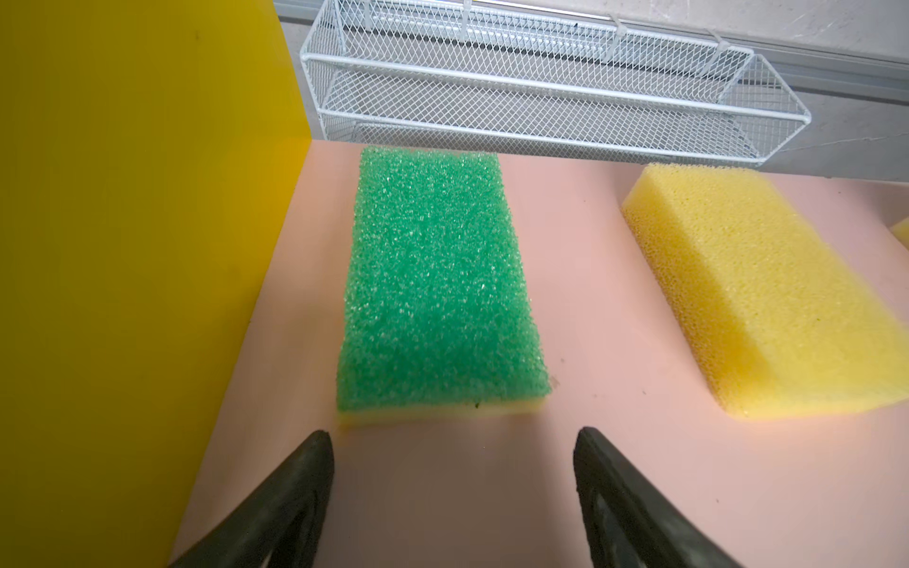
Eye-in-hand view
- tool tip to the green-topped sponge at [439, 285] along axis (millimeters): 38
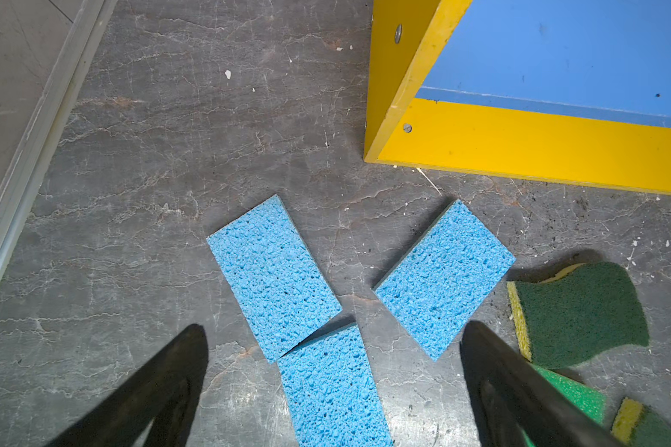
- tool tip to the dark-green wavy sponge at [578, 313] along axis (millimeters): 119
